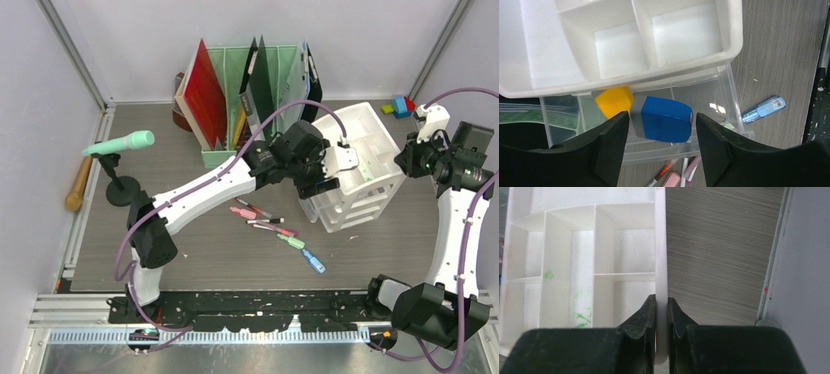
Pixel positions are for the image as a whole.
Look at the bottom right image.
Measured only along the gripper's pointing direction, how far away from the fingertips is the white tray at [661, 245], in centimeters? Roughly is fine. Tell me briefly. The approach-axis offset between the TCP and the white tray at [661, 245] is 2 centimeters.
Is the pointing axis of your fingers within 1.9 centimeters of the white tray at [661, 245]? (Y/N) N
